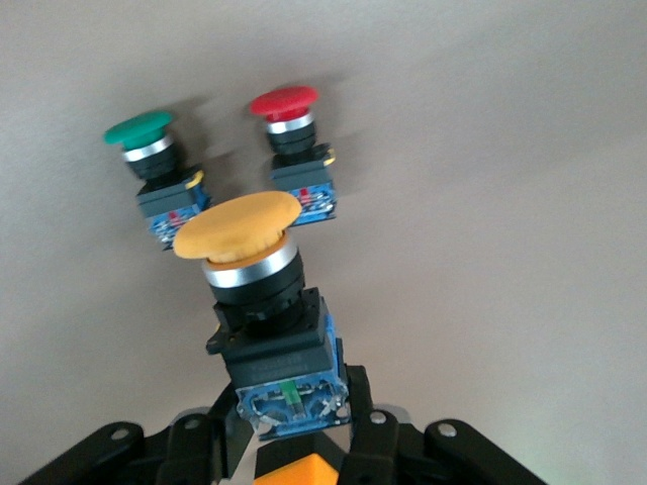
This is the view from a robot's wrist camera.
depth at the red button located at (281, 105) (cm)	20.7
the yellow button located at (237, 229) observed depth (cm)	11.2
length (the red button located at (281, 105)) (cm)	3.7
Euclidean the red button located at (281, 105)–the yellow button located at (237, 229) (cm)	11.8
